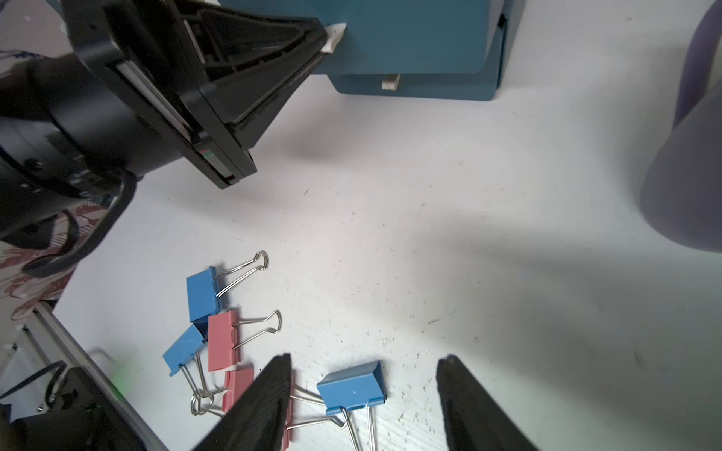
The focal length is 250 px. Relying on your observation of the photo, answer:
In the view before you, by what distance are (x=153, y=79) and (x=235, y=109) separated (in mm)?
32

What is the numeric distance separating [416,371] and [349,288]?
3.37 inches

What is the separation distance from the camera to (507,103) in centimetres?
23.7

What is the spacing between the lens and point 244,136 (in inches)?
5.62

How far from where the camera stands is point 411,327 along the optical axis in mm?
210

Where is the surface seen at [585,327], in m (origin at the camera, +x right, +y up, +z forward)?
(0.150, -0.065, 0.169)

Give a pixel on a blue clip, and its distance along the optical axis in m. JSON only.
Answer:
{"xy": [351, 388], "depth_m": 0.198}

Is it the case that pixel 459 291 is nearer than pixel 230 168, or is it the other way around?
pixel 230 168

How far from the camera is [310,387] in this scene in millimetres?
227

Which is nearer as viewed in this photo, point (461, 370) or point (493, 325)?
point (461, 370)

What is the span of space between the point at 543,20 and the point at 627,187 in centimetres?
17.5

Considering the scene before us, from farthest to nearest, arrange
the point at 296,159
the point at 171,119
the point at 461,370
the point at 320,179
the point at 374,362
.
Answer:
the point at 296,159 → the point at 320,179 → the point at 374,362 → the point at 171,119 → the point at 461,370

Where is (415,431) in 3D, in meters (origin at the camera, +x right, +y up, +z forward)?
(0.040, -0.144, 0.188)

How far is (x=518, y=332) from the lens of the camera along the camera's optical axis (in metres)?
0.182

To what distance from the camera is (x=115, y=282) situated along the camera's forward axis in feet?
1.265

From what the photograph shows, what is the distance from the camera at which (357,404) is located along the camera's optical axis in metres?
0.199

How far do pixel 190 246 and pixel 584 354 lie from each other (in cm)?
42.3

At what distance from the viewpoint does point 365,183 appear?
0.269 m
